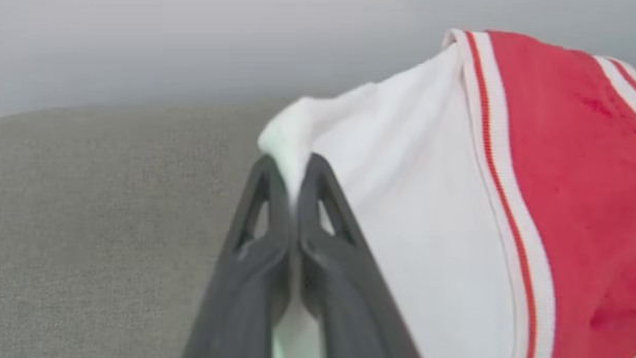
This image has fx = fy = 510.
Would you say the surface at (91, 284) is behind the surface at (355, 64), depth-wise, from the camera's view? no
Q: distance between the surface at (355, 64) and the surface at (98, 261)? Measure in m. 0.382
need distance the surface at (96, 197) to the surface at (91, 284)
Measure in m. 0.069
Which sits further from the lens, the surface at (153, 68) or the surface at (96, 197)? surface at (153, 68)
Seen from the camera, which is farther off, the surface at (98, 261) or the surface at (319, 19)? surface at (319, 19)
